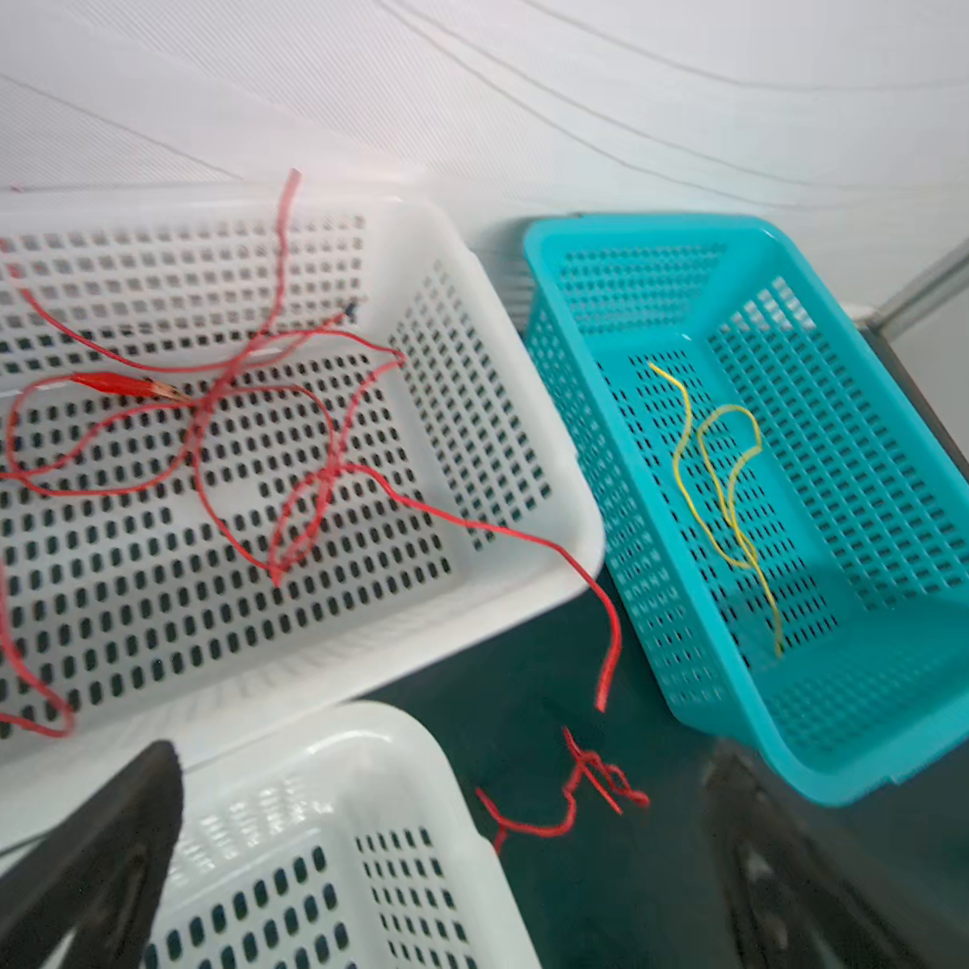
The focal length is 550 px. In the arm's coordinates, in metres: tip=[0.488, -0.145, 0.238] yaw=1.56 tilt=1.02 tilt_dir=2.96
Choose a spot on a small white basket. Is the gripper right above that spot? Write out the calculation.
Small white basket: at (333, 866)
Spot straight below the gripper: (332, 797)
Gap right in the image ≈ 0.008 m
Gap up in the image ≈ -0.027 m
Image right, in the arm's axes = (cos(yaw), sin(yaw)) = (cos(1.56), sin(1.56)) = (0.011, 1.000)
Image up, in the arm's axes = (-sin(yaw), cos(yaw)) = (-1.000, 0.011)
Move = gap right × image right + gap up × image up = 0.008 × (0.011, 1.000) + (-0.027) × (-1.000, 0.011) = (0.027, 0.008) m
New position = tip + move = (0.488, -0.145) + (0.027, 0.008) = (0.515, -0.137) m
Length of the move = √(0.027² + 0.008²) = 0.028 m
Lined up (within 0.02 m)? 0.028 ≥ 0.02, so no
